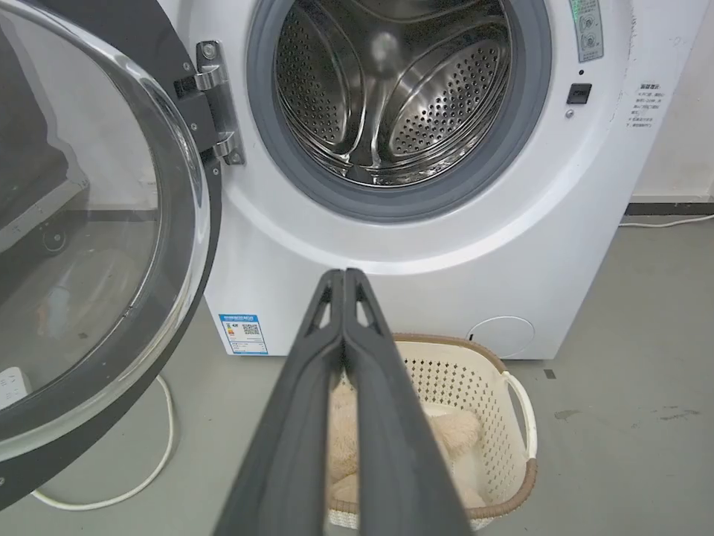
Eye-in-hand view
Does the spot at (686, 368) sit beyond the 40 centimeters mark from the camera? yes
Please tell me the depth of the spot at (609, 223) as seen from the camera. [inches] Somewhere near 18.7 inches.
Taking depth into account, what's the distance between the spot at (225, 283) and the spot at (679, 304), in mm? That's roughly 950 millimeters.
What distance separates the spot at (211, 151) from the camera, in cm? Somewhere near 41.2 centimeters.
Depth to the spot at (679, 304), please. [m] Looks like 0.792 meters.
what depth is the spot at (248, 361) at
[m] It's about 0.721 meters away.
